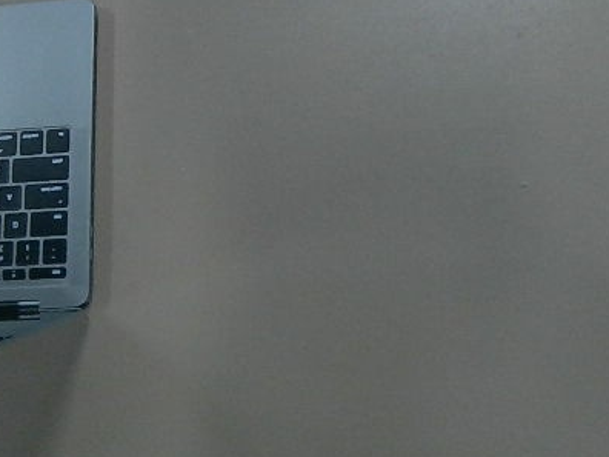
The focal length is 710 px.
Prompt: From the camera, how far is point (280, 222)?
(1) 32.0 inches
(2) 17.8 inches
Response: 2

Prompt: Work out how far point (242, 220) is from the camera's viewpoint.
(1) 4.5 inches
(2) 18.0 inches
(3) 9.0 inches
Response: 2

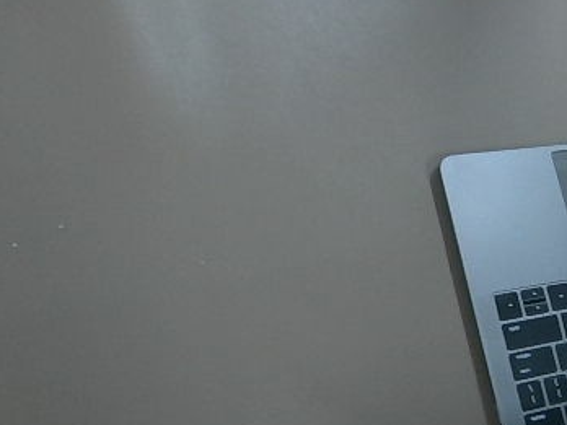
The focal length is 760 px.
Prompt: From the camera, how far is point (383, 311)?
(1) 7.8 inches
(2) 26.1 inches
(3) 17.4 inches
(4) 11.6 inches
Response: 3

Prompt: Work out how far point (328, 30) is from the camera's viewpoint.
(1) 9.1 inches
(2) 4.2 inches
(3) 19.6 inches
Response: 3

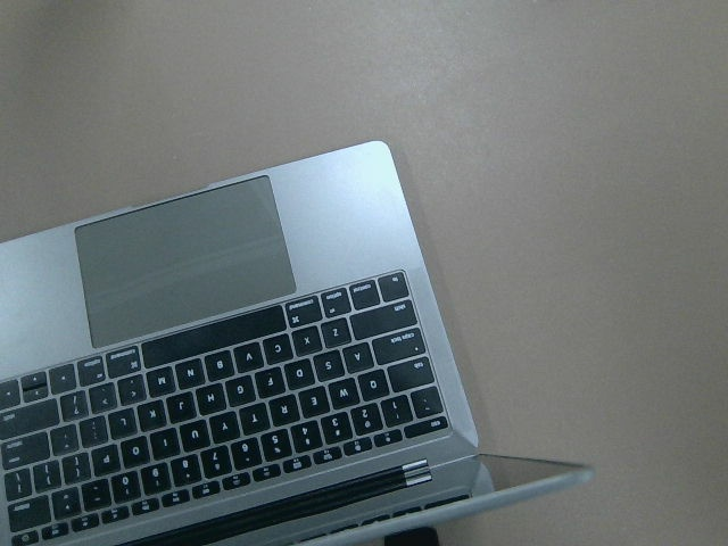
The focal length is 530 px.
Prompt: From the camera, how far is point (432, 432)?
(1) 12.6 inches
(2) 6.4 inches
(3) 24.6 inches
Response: 1

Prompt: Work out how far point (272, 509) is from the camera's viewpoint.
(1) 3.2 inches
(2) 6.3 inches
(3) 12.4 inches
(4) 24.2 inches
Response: 3

